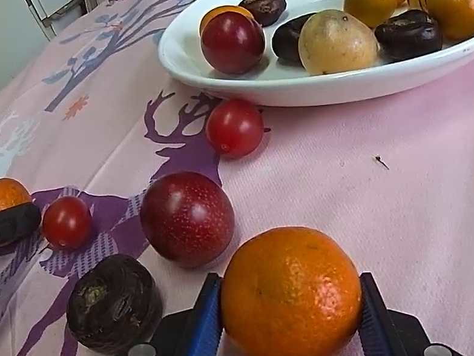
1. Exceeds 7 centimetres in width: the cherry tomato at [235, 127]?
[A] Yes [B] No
[B] No
